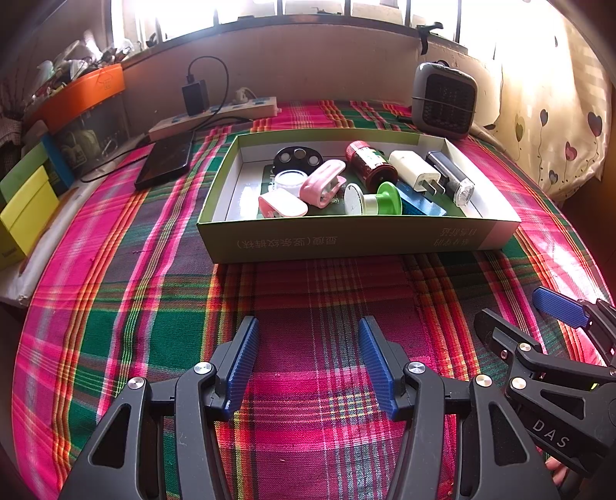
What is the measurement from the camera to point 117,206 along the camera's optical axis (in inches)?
8.31

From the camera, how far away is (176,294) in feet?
0.456

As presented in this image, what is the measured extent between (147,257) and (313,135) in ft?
0.645

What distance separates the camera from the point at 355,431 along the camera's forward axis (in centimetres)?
8.9

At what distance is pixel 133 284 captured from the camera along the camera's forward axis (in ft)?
0.473

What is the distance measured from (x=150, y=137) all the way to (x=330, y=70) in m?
0.397

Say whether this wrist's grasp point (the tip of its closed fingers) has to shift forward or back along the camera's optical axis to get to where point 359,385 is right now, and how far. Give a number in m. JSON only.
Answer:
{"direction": "back", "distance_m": 0.025}

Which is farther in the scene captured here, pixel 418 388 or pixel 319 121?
pixel 319 121

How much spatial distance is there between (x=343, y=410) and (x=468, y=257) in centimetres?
14.3

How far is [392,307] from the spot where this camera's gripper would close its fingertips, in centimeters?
5.1

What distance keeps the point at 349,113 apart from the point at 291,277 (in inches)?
14.72

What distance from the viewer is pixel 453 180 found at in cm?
18.1

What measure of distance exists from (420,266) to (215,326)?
0.138 metres

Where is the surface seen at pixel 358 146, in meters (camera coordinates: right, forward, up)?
(0.048, 0.199, 0.107)

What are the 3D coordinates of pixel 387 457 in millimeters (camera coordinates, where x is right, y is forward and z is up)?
(38, 79, -94)

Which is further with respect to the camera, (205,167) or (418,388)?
(205,167)

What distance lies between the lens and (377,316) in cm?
12.9

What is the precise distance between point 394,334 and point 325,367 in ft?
0.139

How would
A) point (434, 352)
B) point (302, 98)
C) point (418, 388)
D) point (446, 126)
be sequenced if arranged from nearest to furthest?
point (418, 388)
point (434, 352)
point (446, 126)
point (302, 98)

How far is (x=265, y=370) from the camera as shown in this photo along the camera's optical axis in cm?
11.1

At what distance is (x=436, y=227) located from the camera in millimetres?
134

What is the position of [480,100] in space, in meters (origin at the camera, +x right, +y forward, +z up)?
(0.457, 0.389, 0.427)

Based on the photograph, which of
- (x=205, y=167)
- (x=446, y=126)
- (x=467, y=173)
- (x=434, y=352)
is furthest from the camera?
(x=446, y=126)

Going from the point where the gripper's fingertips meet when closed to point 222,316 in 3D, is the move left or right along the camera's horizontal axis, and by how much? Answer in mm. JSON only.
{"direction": "left", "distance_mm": 49}

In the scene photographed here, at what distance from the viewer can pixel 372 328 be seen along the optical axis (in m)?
0.099

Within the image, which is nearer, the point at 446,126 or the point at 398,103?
the point at 446,126

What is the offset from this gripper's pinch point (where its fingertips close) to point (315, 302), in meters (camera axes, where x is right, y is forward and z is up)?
(0.005, 0.005, 0.011)
